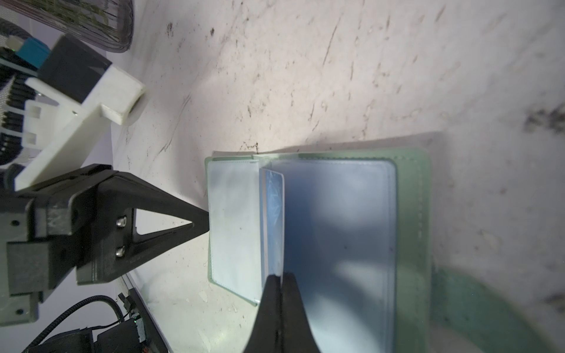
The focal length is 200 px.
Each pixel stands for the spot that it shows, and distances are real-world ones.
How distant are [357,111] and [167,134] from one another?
23.6cm

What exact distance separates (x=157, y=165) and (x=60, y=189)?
0.176 meters

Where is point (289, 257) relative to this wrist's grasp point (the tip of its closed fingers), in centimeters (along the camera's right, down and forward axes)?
(0.5, -0.6, 1.6)

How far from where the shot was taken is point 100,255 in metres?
0.134

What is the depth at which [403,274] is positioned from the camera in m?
0.079

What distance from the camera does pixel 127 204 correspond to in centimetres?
13.9

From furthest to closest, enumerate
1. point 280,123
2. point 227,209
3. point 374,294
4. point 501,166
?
point 227,209, point 280,123, point 374,294, point 501,166

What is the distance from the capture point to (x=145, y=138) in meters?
0.311

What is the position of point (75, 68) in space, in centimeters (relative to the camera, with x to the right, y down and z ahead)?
(-12.4, -5.9, 12.0)

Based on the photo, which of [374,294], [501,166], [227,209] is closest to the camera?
[501,166]

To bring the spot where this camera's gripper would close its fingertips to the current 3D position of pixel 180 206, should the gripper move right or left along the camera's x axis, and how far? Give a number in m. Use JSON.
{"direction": "left", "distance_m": 0.080}

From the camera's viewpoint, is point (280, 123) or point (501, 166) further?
point (280, 123)

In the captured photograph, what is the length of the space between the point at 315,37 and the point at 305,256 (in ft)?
0.352

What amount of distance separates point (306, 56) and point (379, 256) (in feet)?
0.324

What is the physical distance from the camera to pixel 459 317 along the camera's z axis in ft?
0.240

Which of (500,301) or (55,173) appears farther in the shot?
(55,173)

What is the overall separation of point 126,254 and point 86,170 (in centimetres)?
7.1

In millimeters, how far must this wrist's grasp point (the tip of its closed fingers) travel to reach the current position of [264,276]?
47

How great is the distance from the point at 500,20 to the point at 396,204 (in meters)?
0.063

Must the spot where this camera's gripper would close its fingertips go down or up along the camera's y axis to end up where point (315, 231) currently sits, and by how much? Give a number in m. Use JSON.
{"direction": "up", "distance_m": 0.023}

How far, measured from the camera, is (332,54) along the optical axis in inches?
3.87

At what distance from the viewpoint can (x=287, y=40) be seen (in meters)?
0.116

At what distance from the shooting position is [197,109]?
0.193 m

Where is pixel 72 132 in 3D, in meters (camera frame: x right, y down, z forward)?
(-0.125, -0.023, 0.120)

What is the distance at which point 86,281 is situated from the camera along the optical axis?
133 millimetres

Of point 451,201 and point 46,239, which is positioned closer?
point 451,201

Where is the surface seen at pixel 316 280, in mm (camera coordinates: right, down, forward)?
(19, 51, 102)
